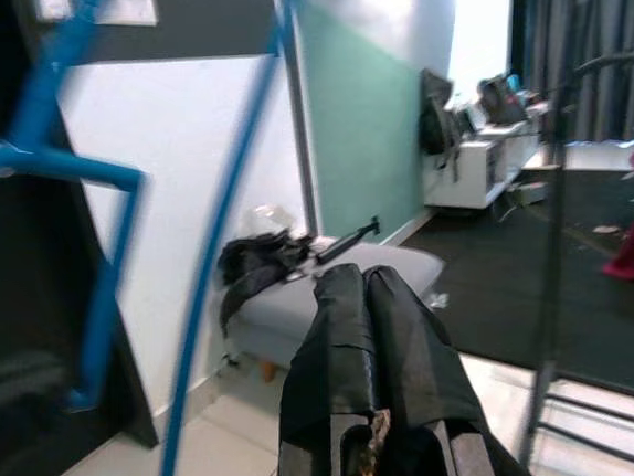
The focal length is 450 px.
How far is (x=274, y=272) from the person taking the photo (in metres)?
1.206

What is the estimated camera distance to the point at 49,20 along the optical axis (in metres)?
0.831

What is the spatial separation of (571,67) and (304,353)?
907 mm

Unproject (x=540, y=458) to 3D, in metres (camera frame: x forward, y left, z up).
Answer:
(0.987, -0.498, -0.492)

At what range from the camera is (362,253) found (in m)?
1.348

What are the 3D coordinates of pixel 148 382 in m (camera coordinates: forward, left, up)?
(1.122, 0.423, -0.363)

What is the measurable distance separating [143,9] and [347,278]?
1.108 metres

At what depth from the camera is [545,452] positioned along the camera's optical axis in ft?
3.279

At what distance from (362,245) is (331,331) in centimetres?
133.7

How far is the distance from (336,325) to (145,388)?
118.6 centimetres

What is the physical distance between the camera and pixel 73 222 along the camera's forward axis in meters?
0.946

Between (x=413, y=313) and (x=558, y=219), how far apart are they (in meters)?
0.914

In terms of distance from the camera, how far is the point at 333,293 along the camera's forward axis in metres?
0.083

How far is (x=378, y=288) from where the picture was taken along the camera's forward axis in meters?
0.087

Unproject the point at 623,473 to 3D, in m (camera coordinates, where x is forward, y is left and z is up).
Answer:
(0.930, -0.642, -0.493)

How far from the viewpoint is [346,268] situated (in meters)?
0.098

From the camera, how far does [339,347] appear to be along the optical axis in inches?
2.78
